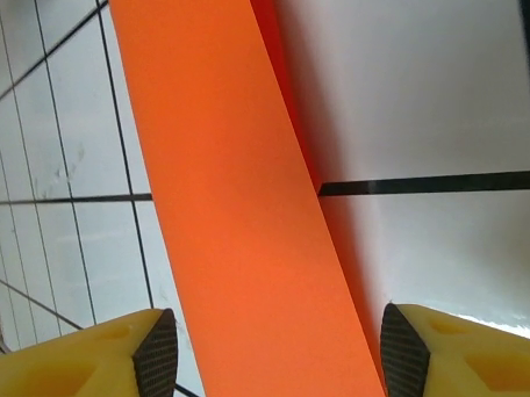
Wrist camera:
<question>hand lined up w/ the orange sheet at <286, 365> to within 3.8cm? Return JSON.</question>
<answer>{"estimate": false}</answer>
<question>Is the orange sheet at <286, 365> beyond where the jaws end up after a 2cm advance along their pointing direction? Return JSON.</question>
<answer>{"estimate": true}</answer>
